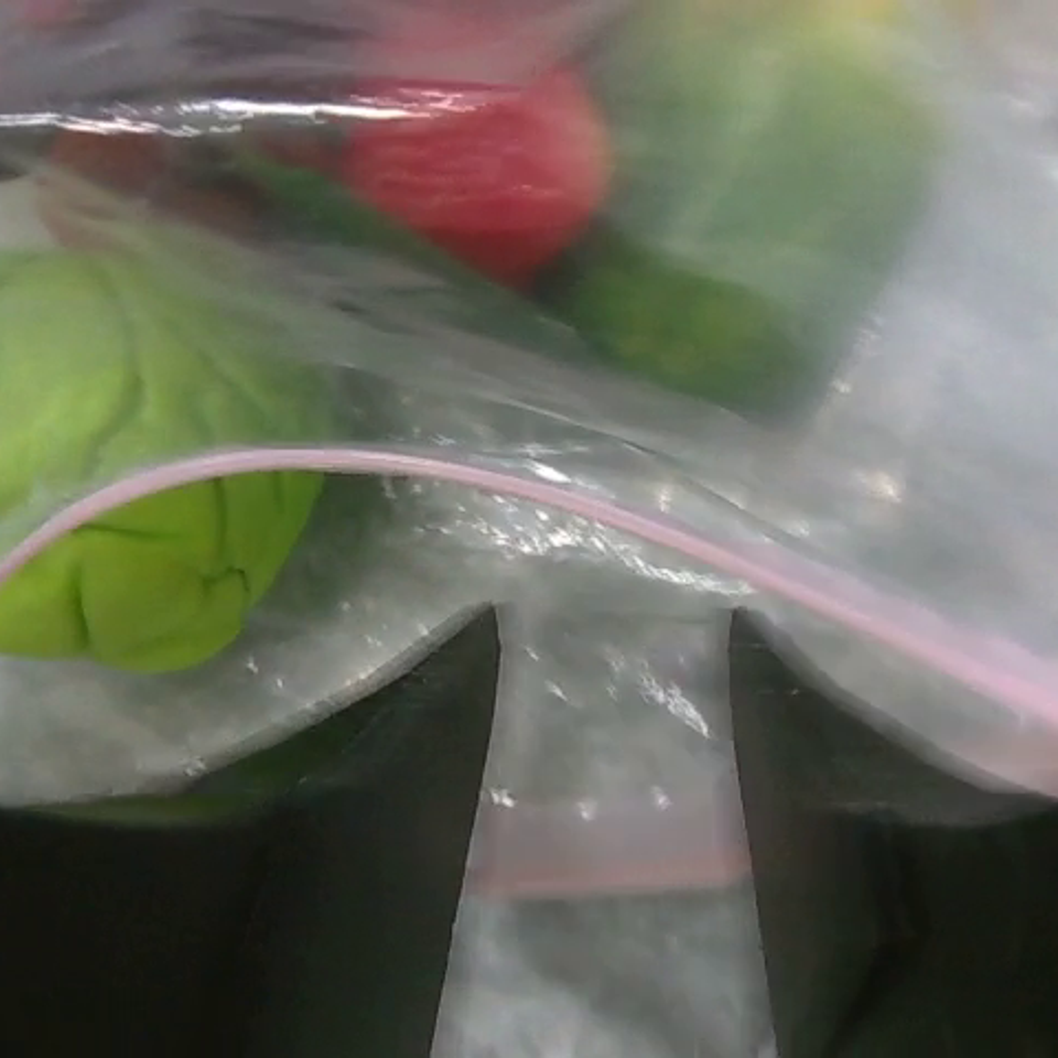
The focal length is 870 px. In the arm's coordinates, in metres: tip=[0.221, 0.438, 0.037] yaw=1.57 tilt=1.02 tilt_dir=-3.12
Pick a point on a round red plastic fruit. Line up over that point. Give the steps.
Round red plastic fruit: at (494, 170)
Spot straight below the gripper: (620, 634)
Error right in the picture: about -0.018 m
Error up in the picture: about 0.077 m
Picture right, in the arm's axes = (cos(yaw), sin(yaw)) = (cos(1.57), sin(1.57)) = (0.001, 1.000)
Picture up, in the arm's axes = (-sin(yaw), cos(yaw)) = (-1.000, 0.001)
Move = error right * picture right + error up * picture up = -0.018 * (0.001, 1.000) + 0.077 * (-1.000, 0.001) = (-0.077, -0.018) m
Goal = tip + move = (0.221, 0.438) + (-0.077, -0.018) = (0.144, 0.420) m
Length of the move = sqrt((-0.077)^2 + (-0.018)^2) = 0.079 m
Lined up before the move (within 0.02 m)? 0.079 >= 0.02, so no
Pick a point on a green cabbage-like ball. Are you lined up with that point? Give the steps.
Green cabbage-like ball: at (78, 369)
Spot straight below the gripper: (620, 634)
Error right in the picture: about -0.073 m
Error up in the picture: about 0.036 m
Picture right, in the arm's axes = (cos(yaw), sin(yaw)) = (cos(1.57), sin(1.57)) = (0.001, 1.000)
Picture up, in the arm's axes = (-sin(yaw), cos(yaw)) = (-1.000, 0.001)
Move = error right * picture right + error up * picture up = -0.073 * (0.001, 1.000) + 0.036 * (-1.000, 0.001) = (-0.036, -0.073) m
Goal = tip + move = (0.221, 0.438) + (-0.036, -0.073) = (0.185, 0.365) m
Length of the move = sqrt((-0.036)^2 + (-0.073)^2) = 0.081 m
Lined up (within 0.02 m)? 0.081 >= 0.02, so no
